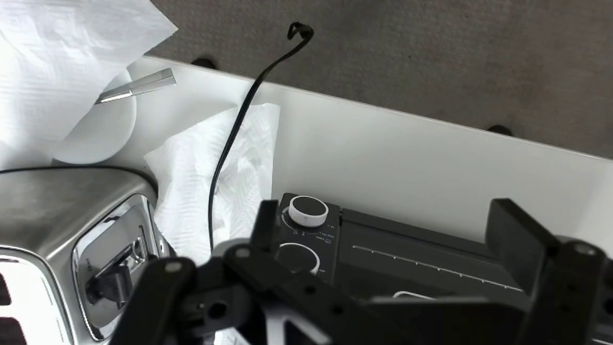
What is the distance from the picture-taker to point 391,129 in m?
0.456

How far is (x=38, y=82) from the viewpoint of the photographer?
0.470 m

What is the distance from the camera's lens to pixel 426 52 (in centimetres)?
112.5

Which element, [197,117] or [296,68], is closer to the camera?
[197,117]

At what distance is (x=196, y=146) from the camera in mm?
471

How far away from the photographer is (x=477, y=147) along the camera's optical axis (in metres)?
0.450

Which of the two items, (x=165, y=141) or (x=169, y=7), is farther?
(x=169, y=7)

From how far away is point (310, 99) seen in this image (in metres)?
0.457

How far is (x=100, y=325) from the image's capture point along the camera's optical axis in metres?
0.417

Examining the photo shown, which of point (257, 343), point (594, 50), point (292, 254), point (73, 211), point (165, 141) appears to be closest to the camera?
point (257, 343)

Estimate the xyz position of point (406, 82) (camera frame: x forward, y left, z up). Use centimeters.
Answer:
(116.1, -30.0, 26.9)

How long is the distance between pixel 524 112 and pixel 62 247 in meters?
1.193

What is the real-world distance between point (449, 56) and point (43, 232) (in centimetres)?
107.4

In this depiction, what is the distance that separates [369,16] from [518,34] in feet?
1.366

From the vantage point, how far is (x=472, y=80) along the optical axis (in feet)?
3.714

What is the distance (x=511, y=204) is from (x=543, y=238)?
0.94 inches

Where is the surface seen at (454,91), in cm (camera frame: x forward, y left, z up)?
(114.9, -43.9, 24.1)

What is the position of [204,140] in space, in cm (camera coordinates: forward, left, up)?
(47.0, 12.3, 3.9)

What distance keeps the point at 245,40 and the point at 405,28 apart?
47.7 centimetres

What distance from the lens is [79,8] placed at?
45.5 centimetres

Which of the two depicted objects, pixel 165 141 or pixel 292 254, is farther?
pixel 165 141

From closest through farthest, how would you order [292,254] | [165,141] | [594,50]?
1. [292,254]
2. [165,141]
3. [594,50]

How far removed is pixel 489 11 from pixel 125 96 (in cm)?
100.4
